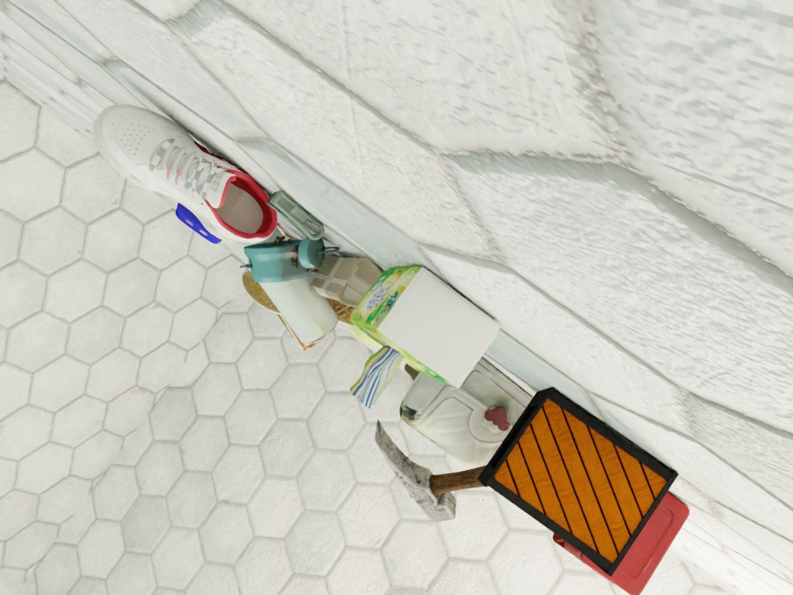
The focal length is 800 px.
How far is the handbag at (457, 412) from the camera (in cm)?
115.8
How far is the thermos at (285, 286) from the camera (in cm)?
110.4
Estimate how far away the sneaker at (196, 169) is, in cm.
93.3
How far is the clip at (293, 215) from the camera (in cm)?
92.5
